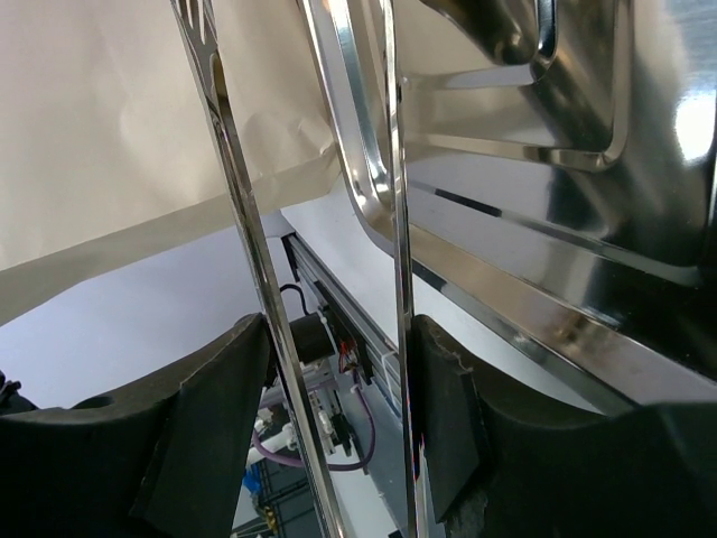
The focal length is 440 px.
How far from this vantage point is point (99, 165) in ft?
0.799

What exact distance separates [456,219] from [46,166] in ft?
0.724

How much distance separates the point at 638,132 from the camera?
0.308 ft

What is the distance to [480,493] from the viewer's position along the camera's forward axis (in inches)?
2.83

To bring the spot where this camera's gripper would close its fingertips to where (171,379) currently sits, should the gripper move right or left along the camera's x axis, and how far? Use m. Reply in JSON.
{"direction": "left", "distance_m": 0.032}

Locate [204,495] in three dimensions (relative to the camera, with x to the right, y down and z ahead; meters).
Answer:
(-0.032, 0.046, 0.091)

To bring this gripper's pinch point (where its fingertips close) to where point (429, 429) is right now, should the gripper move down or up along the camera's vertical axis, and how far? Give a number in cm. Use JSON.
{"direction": "down", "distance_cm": 2.6}

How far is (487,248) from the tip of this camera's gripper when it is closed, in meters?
0.065

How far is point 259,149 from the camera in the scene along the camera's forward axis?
0.855ft

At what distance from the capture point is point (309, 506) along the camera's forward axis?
8.885 ft

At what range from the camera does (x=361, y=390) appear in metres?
0.640

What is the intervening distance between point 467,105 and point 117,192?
0.199 meters

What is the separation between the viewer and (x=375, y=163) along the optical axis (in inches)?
9.94

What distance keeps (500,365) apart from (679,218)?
11.7cm

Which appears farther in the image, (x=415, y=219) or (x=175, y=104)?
(x=175, y=104)

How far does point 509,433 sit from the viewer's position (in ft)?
0.192

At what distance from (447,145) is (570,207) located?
0.210 feet

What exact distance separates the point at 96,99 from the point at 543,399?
0.274 metres

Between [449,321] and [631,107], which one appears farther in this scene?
[449,321]

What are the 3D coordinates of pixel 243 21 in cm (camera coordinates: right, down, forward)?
(-6.8, -14.9, 25.6)

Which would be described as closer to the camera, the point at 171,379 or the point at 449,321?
the point at 171,379

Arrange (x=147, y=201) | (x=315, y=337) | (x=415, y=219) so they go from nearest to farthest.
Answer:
1. (x=415, y=219)
2. (x=147, y=201)
3. (x=315, y=337)

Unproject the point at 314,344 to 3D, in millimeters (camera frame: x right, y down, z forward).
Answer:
(-57, 88, 562)

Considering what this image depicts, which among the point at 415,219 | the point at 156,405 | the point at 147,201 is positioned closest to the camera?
the point at 156,405

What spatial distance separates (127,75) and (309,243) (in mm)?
361

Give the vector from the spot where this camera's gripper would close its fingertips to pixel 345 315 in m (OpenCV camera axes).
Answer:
(-0.010, 0.032, 0.389)

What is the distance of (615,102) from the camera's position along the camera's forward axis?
96mm
